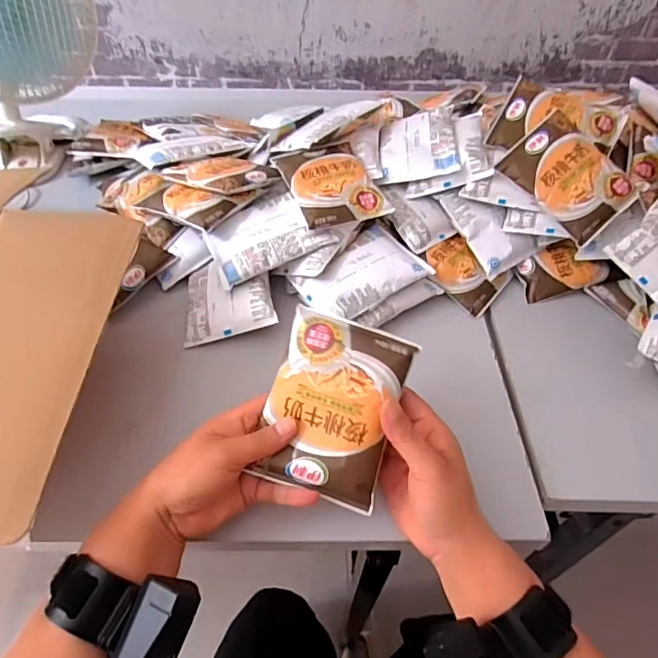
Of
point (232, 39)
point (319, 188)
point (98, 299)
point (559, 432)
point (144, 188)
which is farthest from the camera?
point (232, 39)

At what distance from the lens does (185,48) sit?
1012 millimetres

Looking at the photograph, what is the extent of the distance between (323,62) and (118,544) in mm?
1044

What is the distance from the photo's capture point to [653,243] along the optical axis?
0.466 metres

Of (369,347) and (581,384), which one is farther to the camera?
(581,384)

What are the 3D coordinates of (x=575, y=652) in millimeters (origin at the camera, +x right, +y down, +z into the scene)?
(150, 197, 289)

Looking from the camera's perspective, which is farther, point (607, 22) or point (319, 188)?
point (607, 22)

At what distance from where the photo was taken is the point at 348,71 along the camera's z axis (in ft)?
3.487

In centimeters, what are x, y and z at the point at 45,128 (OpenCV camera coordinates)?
(-41.6, -29.4, 69.6)

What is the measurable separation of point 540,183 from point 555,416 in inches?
9.74

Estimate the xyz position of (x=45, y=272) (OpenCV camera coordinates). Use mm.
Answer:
(-238, -48, 398)

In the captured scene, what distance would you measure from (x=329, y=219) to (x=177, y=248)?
184 mm

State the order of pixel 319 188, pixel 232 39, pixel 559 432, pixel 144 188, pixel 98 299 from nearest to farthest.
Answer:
pixel 98 299
pixel 559 432
pixel 319 188
pixel 144 188
pixel 232 39

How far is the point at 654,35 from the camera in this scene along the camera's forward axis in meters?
1.042

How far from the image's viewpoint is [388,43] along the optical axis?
102.0 cm

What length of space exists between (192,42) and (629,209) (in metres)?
0.917

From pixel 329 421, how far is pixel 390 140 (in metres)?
0.392

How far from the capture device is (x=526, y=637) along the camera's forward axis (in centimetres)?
29.1

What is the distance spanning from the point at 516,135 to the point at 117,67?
2.899 ft

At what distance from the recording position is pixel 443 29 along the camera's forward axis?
1.008m

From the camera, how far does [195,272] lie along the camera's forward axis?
0.543m

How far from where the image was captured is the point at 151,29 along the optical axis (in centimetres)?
97.9

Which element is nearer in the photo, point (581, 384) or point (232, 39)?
point (581, 384)
